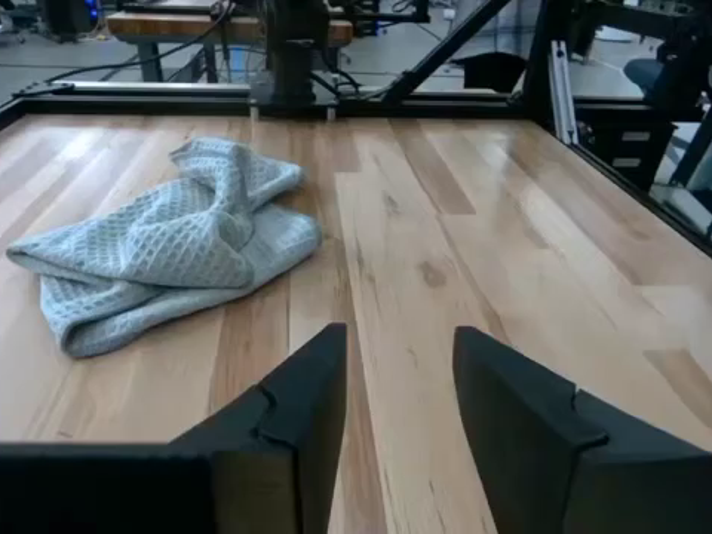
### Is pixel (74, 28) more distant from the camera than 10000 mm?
No.

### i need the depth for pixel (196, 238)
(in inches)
Pixel (196, 238) lies at roughly 13.8 in from the camera.

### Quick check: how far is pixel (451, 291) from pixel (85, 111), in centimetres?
Measured in 3D, the distance from pixel (451, 291) to pixel (85, 111) is 68.9 cm.

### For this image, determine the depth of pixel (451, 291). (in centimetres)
Measured from the camera, pixel (451, 291) is 38.5 cm away.

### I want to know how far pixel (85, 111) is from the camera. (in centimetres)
In camera coordinates, pixel (85, 111) has a depth of 76.6 cm.

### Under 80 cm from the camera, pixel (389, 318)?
Yes.

